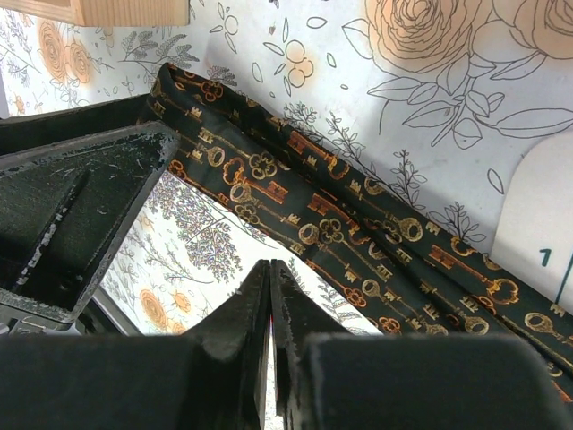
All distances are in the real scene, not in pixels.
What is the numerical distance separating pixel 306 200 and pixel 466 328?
7.5 centimetres

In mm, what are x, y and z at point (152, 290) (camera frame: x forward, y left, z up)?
(321, 113, -64)

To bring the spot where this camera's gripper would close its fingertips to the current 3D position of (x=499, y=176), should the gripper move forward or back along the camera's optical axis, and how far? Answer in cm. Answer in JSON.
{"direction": "back", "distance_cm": 2.4}

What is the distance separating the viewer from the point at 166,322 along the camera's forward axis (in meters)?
0.33

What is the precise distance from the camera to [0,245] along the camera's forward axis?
0.437ft

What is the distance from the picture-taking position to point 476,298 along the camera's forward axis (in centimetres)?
13.6

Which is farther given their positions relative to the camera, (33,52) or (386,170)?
(33,52)

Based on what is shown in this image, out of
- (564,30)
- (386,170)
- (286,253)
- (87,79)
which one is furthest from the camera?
(87,79)

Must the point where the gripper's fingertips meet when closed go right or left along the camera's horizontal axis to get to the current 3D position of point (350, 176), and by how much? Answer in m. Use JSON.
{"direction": "right", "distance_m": 0.031}

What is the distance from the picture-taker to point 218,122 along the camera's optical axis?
15.8cm

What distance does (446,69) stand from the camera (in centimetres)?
12.4

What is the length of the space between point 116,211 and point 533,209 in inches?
5.62

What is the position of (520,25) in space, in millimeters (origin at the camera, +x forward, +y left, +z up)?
(109, -65, 52)

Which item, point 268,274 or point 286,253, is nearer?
point 268,274

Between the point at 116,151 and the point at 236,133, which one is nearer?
the point at 116,151

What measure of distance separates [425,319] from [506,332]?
2.6 cm

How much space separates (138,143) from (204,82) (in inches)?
1.89

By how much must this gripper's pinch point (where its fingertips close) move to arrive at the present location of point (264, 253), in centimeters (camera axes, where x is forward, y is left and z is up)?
(6.3, 0.6, -0.1)

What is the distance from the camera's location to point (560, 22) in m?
0.10

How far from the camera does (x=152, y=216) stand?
0.28m

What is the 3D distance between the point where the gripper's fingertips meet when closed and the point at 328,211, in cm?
3.1

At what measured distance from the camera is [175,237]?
268 mm

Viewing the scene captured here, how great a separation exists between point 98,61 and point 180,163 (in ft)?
0.46

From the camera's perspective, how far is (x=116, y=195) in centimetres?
14.3

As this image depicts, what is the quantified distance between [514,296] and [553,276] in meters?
0.01

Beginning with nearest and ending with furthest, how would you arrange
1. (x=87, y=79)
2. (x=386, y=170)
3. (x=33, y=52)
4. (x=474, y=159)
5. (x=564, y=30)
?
(x=564, y=30) → (x=474, y=159) → (x=386, y=170) → (x=87, y=79) → (x=33, y=52)

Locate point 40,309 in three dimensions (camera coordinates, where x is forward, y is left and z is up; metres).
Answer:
(0.136, 0.089, -0.034)
